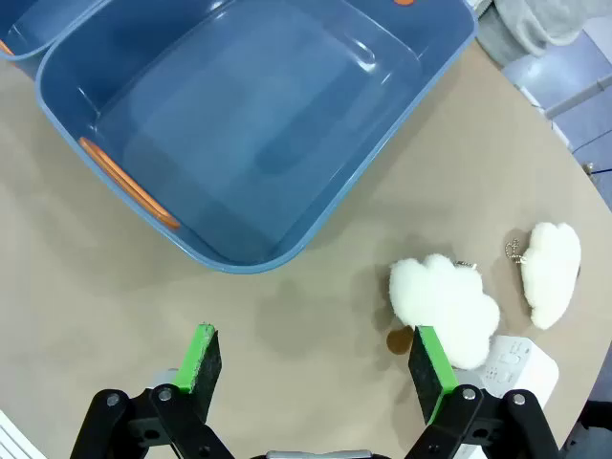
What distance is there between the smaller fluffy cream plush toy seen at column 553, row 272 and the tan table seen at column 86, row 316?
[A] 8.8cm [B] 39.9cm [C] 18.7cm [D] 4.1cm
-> [B]
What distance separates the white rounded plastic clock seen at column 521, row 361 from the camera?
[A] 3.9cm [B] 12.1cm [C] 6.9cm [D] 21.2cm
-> [D]
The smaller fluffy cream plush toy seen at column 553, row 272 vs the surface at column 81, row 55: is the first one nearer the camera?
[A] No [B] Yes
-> [A]
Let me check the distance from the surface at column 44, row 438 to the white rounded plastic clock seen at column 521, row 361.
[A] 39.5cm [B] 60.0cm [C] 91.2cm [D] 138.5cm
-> [A]
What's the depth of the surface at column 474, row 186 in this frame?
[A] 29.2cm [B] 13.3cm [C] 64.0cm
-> [A]
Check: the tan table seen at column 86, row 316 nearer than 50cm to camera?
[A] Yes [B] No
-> [A]
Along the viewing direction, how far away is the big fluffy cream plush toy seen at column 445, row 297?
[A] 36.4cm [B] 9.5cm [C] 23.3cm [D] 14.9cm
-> [C]
